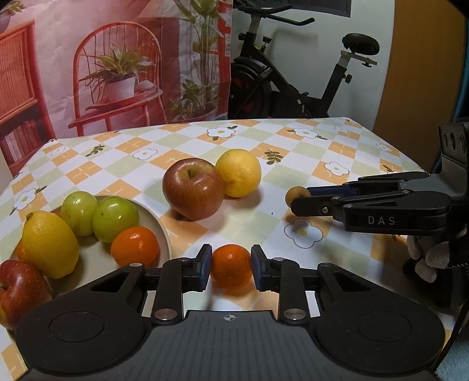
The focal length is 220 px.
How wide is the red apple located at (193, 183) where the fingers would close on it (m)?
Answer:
0.057
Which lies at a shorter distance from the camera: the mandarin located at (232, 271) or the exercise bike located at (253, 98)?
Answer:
mandarin
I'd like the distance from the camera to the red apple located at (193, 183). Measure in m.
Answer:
0.204
